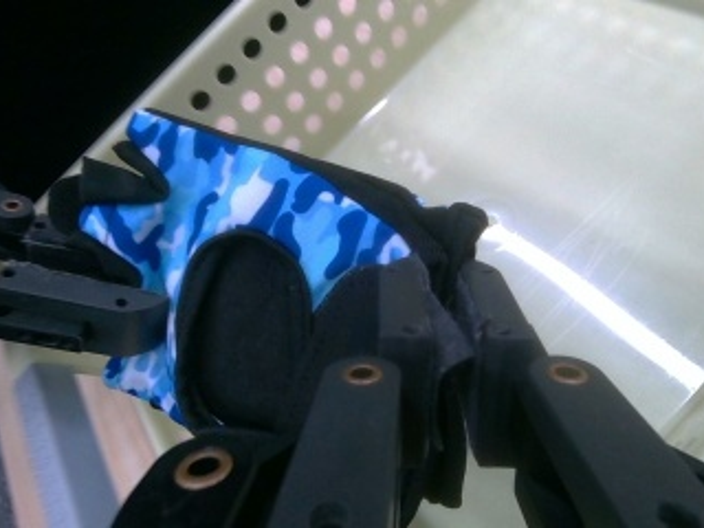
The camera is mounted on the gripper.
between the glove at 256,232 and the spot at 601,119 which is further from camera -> The spot at 601,119.
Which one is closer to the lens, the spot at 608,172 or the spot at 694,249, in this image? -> The spot at 694,249.
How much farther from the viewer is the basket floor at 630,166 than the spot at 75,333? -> 0.041 m.
